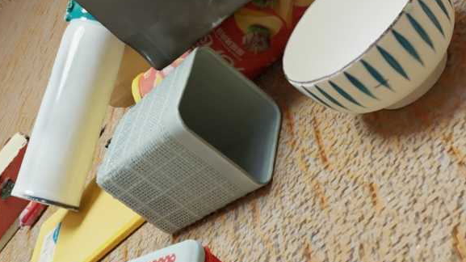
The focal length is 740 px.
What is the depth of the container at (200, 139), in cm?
56.6
